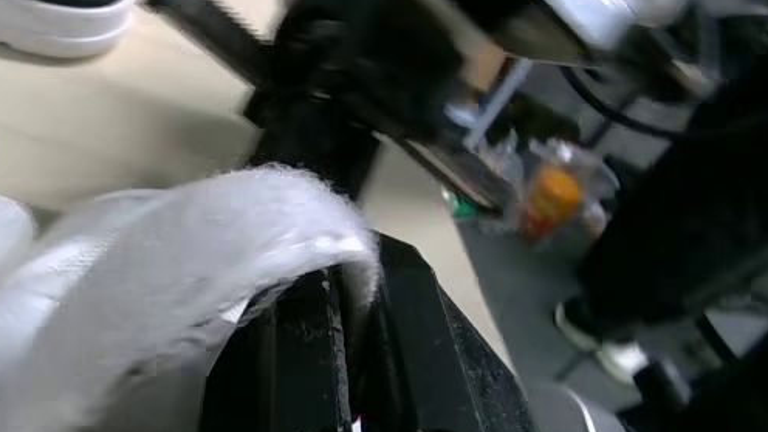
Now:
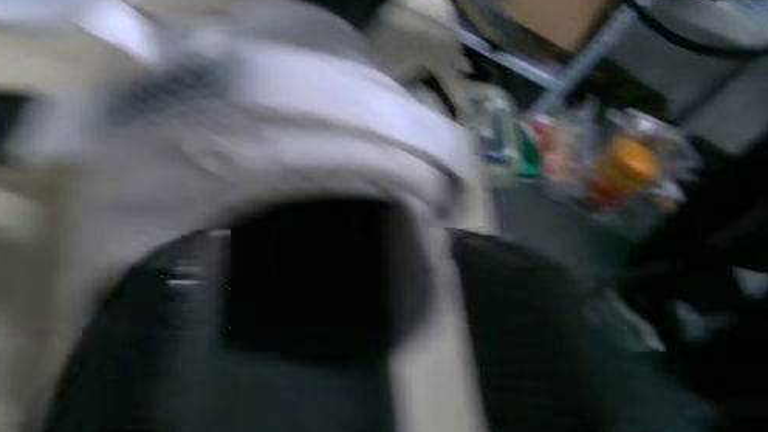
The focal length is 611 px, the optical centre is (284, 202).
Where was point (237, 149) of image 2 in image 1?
out of view
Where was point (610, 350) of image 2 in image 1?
on the gripper
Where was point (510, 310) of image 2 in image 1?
on the gripper
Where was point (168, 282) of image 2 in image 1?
on the gripper
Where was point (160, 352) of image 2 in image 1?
on the gripper
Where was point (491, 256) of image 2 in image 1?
on the gripper
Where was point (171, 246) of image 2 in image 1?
on the gripper
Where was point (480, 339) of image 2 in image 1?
on the gripper
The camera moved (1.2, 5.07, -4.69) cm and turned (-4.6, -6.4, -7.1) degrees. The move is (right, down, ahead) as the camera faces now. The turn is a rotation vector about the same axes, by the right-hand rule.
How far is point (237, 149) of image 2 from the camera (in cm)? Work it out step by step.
Same point in image 1: out of view, so can't triangulate
Estimated depth ≈ 10.7 cm
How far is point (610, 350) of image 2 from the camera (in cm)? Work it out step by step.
Same point in image 1: it moves with the camera, so can't triangulate
Estimated depth ≈ 6.6 cm
